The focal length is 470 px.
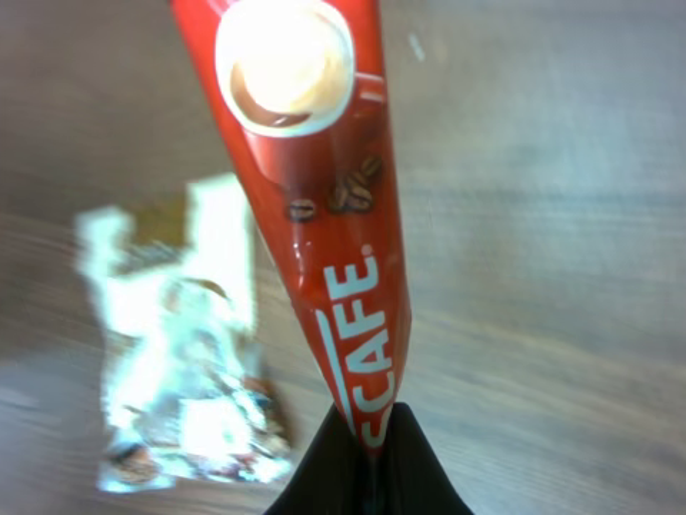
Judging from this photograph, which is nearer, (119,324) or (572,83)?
(572,83)

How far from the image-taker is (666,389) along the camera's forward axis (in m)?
0.28

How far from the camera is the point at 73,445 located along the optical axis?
0.43 meters

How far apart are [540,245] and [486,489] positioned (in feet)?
0.57

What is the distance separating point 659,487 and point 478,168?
23.7 cm

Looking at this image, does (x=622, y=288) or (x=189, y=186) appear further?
(x=189, y=186)

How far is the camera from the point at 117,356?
40.9 cm

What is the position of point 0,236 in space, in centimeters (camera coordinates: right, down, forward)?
(-31.0, -1.9, 44.2)

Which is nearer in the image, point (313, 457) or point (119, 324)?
point (313, 457)

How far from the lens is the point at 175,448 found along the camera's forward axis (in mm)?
392

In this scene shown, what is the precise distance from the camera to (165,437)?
0.39 metres

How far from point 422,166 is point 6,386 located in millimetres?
434

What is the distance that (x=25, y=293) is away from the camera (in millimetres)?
438

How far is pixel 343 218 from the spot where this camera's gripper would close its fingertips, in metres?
0.05

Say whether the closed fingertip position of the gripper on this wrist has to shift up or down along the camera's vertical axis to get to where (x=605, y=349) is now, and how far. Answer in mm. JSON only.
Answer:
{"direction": "down", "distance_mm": 25}

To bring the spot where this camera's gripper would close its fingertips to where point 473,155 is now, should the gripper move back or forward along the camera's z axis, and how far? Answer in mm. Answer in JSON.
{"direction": "forward", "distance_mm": 209}

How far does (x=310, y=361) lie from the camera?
13.93 inches

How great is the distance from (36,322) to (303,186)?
0.46m

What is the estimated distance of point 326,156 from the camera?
6.6 cm

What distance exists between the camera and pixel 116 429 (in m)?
0.42

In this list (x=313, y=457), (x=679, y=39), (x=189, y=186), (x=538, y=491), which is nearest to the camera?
(x=313, y=457)

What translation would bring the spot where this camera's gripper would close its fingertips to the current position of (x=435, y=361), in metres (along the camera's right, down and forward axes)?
(0.058, 0.038, 0.228)

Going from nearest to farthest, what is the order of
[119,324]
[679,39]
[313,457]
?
[313,457]
[679,39]
[119,324]

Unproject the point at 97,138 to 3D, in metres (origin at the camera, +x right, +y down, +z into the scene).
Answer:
(-0.203, -0.100, 0.400)

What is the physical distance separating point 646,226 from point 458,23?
17.9 centimetres

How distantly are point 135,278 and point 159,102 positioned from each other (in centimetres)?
14.4

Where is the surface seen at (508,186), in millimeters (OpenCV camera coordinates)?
(109, -47, 299)
